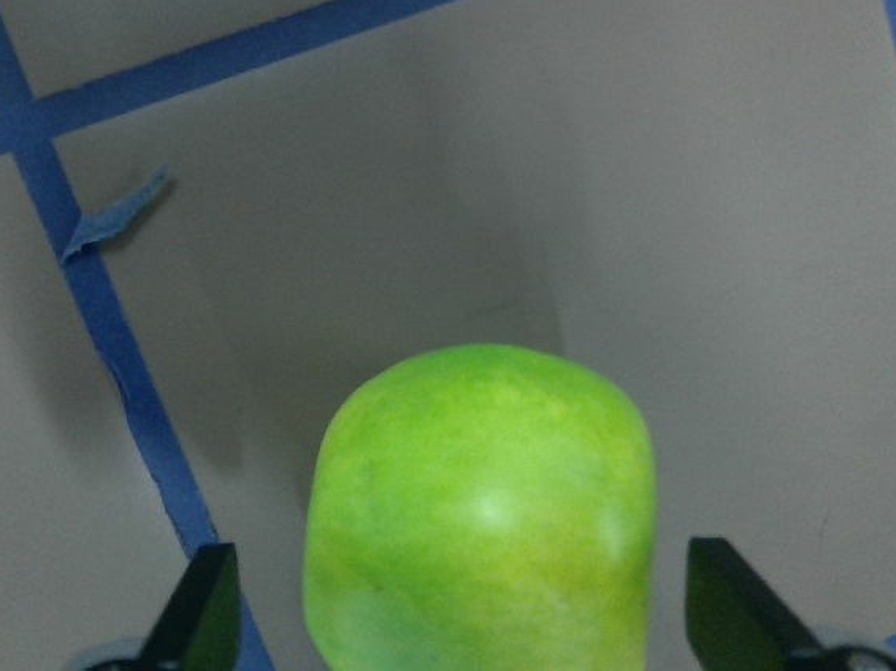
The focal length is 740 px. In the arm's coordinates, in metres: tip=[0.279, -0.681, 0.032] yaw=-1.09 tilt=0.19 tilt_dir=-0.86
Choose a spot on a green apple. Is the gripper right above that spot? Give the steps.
Green apple: pixel (479, 540)
Going straight down, the gripper lands at: (457, 556)
Offset right in the image ≈ -0.002 m
Offset up in the image ≈ 0.015 m
Image right, in the arm's axes = (cos(yaw), sin(yaw)) = (cos(-1.09), sin(-1.09)) = (0.462, -0.887)
Image up, in the arm's axes = (-sin(yaw), cos(yaw)) = (0.887, 0.462)
Move = offset right · image right + offset up · image up = -0.002 · (0.462, -0.887) + 0.015 · (0.887, 0.462) = (0.012, 0.009) m
New position = tip + move = (0.279, -0.681) + (0.012, 0.009) = (0.291, -0.672) m
Distance to move = √(0.012² + 0.009²) = 0.015 m
Lined up (within 0.02 m)? 0.015 < 0.02, so yes
